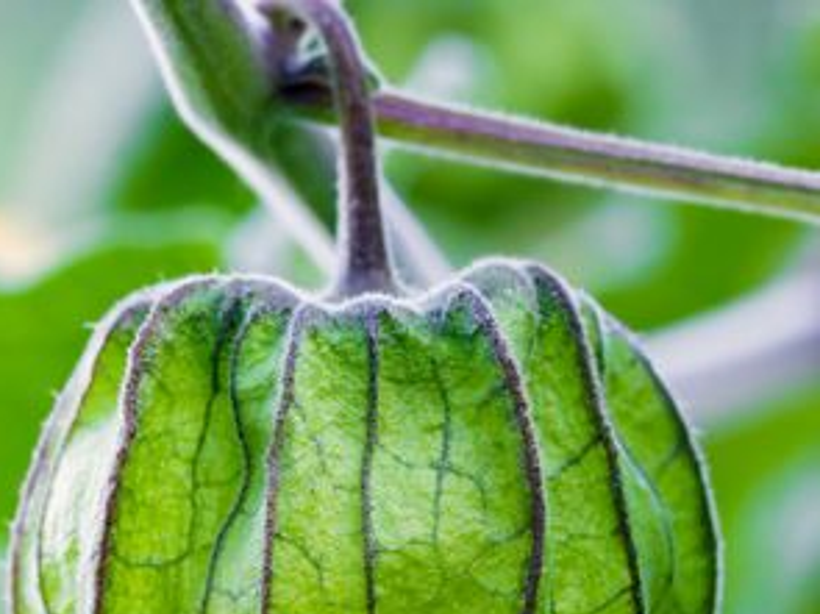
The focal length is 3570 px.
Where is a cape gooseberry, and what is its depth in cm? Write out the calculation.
Pixel: (362, 573)
Edges: (12, 612), (712, 540)
Size in the image = sqrt((712 - 12)^2 + (612 - 540)^2) = 704 px
Actual size: about 3.6 cm
Depth = focal length * actual size / size in the image = 3570 * 3.6 / 704 = 18.3 cm
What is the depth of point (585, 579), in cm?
18.1
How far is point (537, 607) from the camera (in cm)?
17.8
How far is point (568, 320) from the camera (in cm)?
18.5
